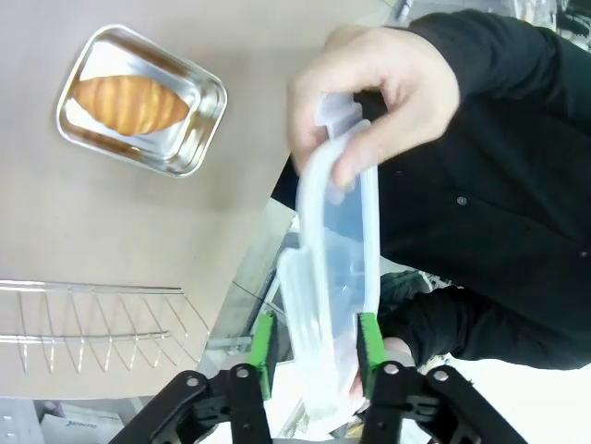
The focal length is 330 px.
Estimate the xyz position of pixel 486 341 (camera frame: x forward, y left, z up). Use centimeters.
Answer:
(44.3, -29.7, -17.5)

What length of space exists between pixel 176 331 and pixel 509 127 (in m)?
0.599

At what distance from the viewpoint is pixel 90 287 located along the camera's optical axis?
15.53 inches

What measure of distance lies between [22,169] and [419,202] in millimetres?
512

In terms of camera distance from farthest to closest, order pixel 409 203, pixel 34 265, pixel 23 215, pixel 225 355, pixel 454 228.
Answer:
pixel 225 355, pixel 409 203, pixel 454 228, pixel 34 265, pixel 23 215

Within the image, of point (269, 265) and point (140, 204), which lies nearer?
point (140, 204)

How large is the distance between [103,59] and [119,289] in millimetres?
310

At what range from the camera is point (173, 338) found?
0.534 metres

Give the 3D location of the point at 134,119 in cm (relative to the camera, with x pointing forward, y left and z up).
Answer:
(32.3, 17.7, 12.0)

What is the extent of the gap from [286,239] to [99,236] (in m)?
1.671

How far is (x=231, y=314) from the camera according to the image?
198.0 cm

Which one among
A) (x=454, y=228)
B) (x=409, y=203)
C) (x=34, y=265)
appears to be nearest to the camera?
(x=34, y=265)

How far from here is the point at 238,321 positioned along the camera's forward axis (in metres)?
2.051

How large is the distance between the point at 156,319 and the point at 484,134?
0.553m

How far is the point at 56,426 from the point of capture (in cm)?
117.2

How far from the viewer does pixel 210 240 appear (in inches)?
20.28

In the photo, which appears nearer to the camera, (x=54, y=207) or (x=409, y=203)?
(x=54, y=207)

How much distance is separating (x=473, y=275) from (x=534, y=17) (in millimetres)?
1580

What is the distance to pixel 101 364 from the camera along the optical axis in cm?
44.5

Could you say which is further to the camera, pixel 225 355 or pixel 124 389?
pixel 225 355

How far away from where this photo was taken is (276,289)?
6.777 ft

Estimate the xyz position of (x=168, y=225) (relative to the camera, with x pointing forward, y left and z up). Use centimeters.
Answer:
(45.1, 18.0, 0.6)

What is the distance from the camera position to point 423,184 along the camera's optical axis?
1.448ft
